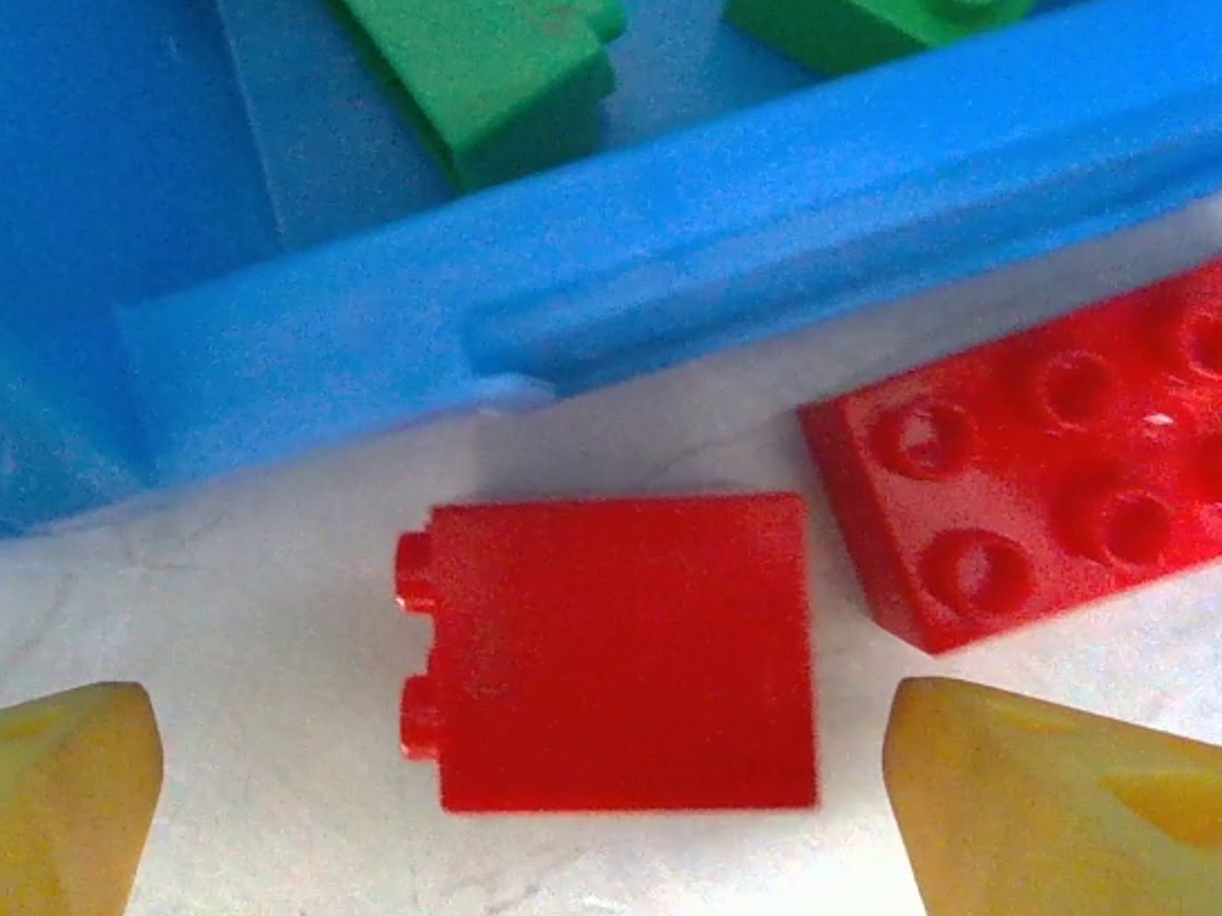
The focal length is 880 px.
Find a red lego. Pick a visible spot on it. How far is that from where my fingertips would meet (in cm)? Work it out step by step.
Where the fingertips would meet: at (519, 730), depth ≈ 9.3 cm
Red lego: at (604, 653), depth ≈ 8.9 cm
Ahead = object depth - fingertip depth = 8.9 - 9.3 = -0.4 cm
Right of the fingertips ≈ 0.9 cm
Down from the fingertips ≈ -0.9 cm
Straight-line distance = √(ahead² + right² + down²) = √((-0.4)² + 0.9² + (-0.9)²) = 1.3 cm
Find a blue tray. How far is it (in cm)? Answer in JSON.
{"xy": [707, 262], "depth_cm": 6.7}
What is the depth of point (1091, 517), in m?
0.097
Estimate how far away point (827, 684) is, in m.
0.117
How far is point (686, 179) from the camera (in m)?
0.066
